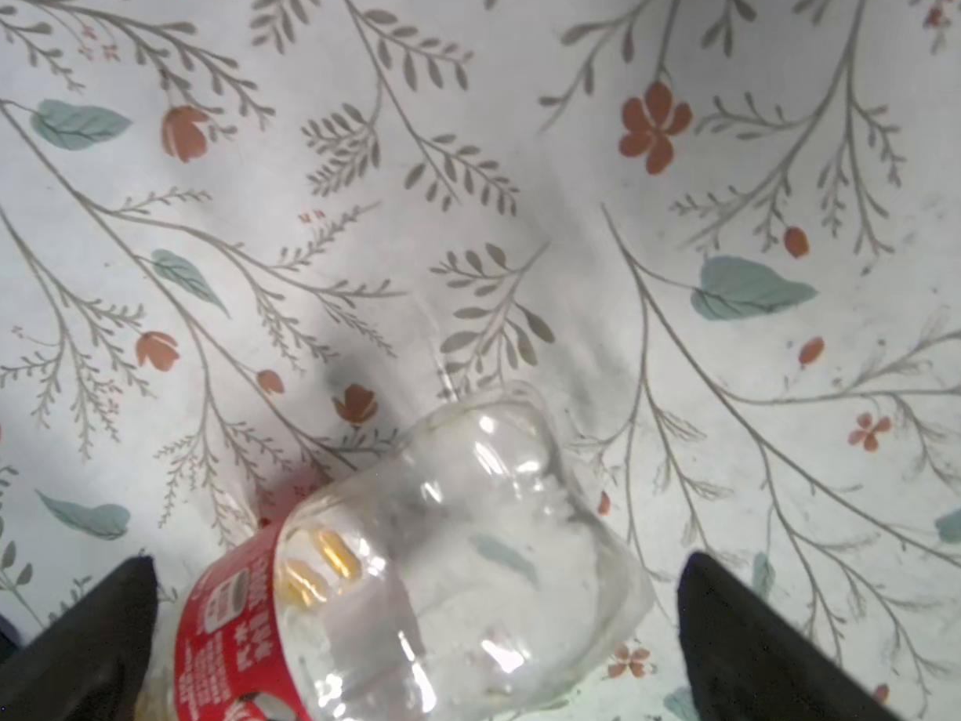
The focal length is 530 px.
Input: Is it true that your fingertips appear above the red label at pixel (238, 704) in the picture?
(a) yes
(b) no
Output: a
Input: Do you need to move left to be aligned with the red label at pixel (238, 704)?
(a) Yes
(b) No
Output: a
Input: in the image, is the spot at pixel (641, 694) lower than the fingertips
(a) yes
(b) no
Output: a
